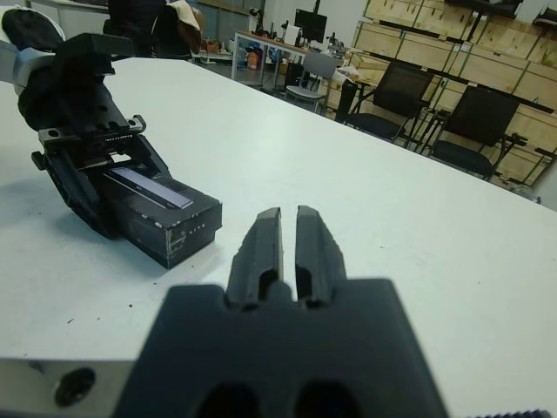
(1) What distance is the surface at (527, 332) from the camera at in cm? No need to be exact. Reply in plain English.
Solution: I'd estimate 22 centimeters.
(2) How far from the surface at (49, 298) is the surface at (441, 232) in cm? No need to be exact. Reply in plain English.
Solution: approx 38 centimeters
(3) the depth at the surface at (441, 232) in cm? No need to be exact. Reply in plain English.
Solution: Somewhere near 32 centimeters.
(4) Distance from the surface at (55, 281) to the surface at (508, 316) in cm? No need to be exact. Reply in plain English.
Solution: 36 centimeters or so.
